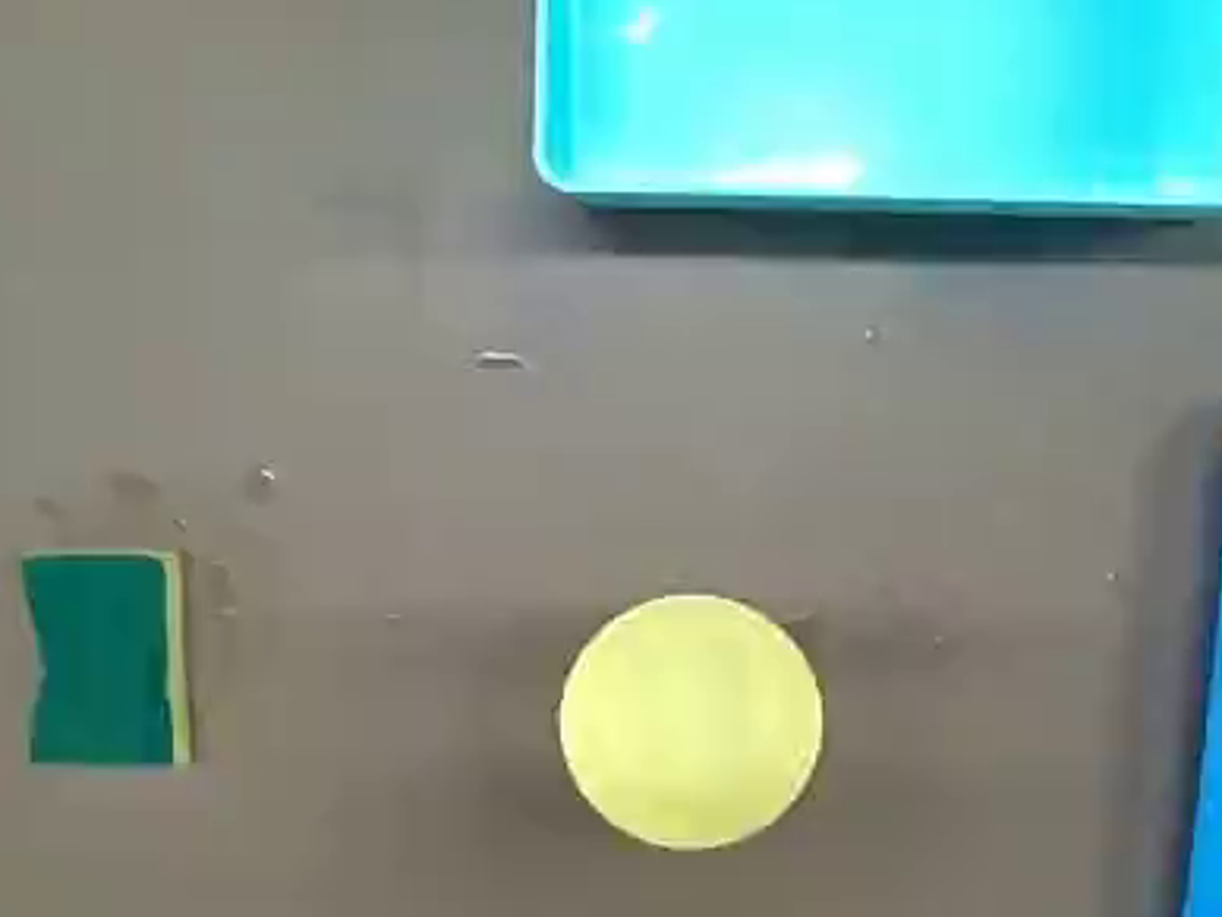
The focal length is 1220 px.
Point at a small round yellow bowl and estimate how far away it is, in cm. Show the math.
Pixel: (691, 701)
Opposite edges: (559, 723), (820, 723)
Apparent size = 820 - 559 = 261 px
Physical size ≈ 11.9 cm
Distance from the camera = focal length · physical size / apparent size = 1220 · 11.9 / 261 = 55.6 cm
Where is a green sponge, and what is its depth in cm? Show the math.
Pixel: (102, 606)
Opposite edges: (101, 552), (112, 763)
Apparent size = √((112 - 101)² + (763 - 552)²) = 211 px
Physical size ≈ 10.6 cm
Distance from the camera = focal length · physical size / apparent size = 1220 · 10.6 / 211 = 61.3 cm
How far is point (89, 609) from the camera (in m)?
0.597
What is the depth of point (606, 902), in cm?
61.9
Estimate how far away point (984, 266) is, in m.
0.561
